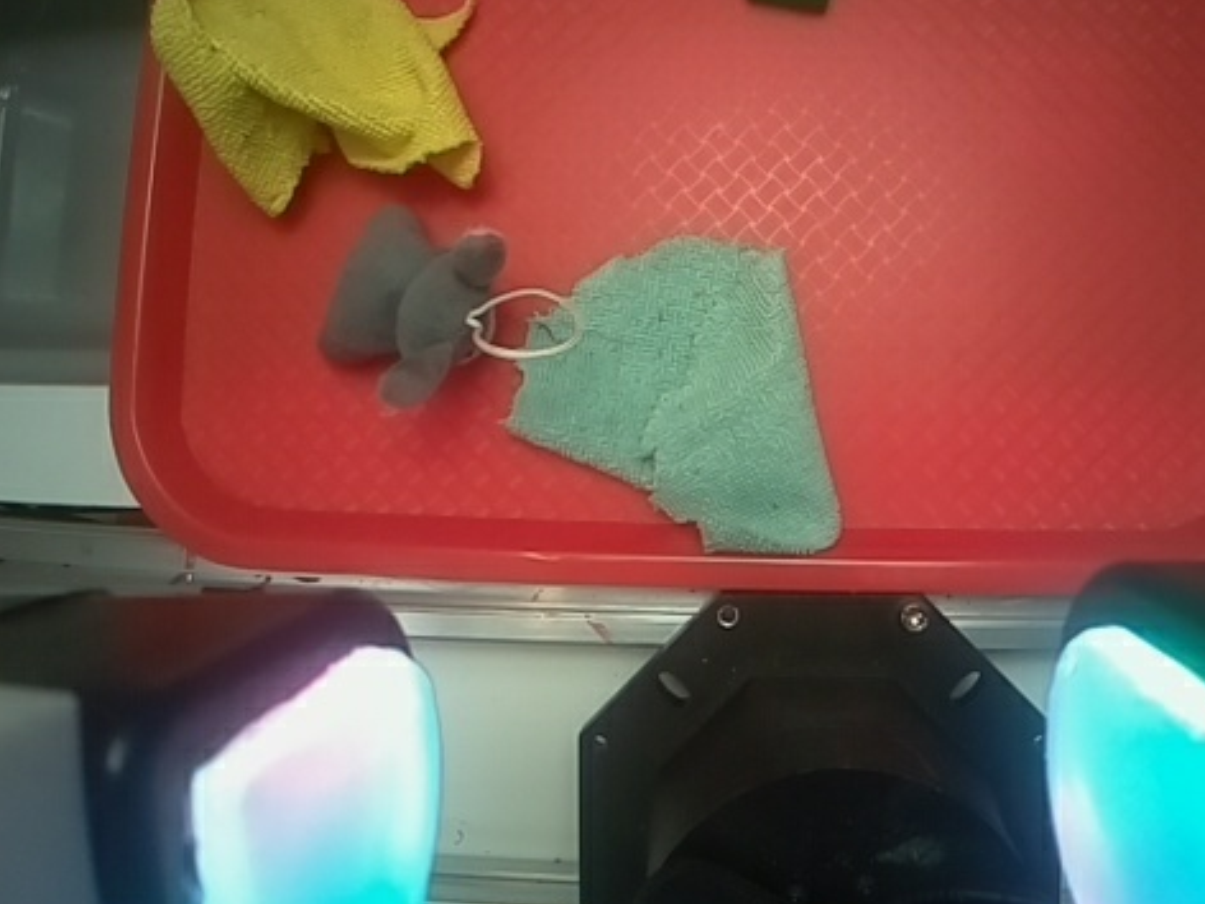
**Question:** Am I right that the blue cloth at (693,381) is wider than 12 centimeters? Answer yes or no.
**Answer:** no

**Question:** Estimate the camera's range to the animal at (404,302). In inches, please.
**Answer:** It's roughly 9.9 inches from the lens.

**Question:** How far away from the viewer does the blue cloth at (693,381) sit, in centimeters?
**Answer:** The blue cloth at (693,381) sits about 28.1 centimeters away.

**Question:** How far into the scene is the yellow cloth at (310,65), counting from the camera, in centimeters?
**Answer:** Roughly 26.5 centimeters from the viewpoint.

